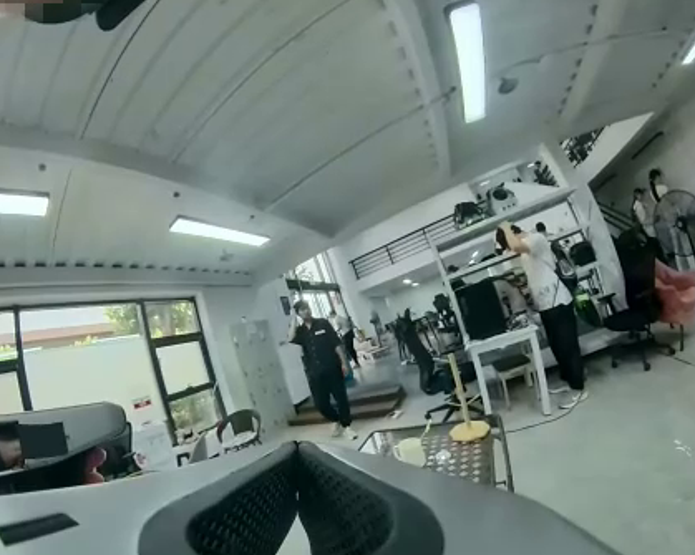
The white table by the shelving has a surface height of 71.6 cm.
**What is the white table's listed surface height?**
The white table's listed surface height is 71.6 cm.

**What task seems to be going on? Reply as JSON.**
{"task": "unclear", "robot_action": "no object is held in the gripper", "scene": "people standing and moving about a workspace"}

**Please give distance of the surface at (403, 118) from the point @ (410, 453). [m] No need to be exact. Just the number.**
2.6

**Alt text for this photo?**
A tilted wide-angle view of a bright workspace with several people, office chairs, shelving and a gripper in the foreground.

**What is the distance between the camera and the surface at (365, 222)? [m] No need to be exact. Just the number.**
3.9

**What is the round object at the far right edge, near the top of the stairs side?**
It is a large fan with a round wire guard.

